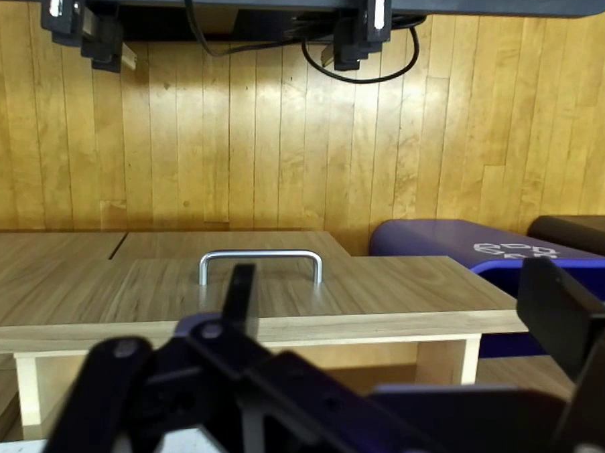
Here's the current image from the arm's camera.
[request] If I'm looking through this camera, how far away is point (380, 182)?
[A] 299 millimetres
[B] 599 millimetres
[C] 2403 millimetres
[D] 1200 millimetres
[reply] D
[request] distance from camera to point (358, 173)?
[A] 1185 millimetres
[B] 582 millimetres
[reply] A
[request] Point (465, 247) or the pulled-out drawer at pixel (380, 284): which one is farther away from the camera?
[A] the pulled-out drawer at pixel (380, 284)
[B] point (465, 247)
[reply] B
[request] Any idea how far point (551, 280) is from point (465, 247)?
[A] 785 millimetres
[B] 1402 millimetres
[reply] A
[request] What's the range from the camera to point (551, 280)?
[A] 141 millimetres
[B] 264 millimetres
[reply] A
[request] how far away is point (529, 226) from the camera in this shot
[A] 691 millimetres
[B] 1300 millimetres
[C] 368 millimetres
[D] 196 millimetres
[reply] B
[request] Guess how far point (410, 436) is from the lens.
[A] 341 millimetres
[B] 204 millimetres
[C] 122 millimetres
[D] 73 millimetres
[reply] D
